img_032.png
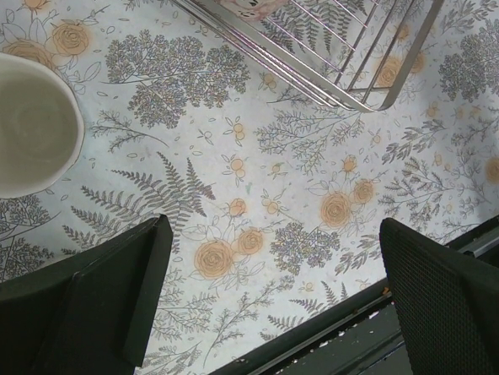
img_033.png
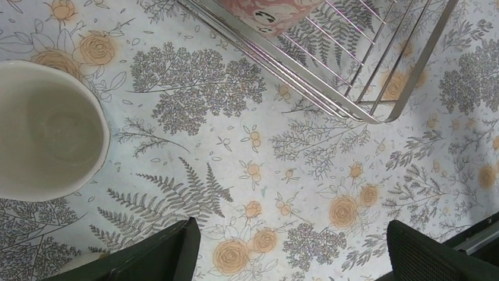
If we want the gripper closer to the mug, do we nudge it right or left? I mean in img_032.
Left.
